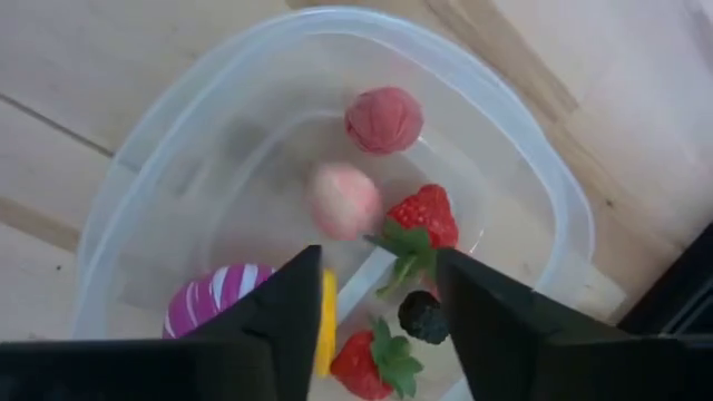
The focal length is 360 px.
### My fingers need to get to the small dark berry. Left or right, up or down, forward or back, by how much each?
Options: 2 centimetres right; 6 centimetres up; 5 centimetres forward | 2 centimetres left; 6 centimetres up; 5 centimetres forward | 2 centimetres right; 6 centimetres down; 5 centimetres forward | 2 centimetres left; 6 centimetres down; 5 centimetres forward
2 centimetres right; 6 centimetres down; 5 centimetres forward

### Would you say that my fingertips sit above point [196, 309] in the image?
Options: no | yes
yes

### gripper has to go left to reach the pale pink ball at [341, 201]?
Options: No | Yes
Yes

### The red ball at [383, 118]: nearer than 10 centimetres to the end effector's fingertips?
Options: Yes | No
Yes

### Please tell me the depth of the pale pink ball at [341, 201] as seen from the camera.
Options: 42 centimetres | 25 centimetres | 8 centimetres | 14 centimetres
14 centimetres

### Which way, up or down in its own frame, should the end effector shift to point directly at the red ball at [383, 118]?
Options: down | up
up

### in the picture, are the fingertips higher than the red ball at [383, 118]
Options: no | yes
no

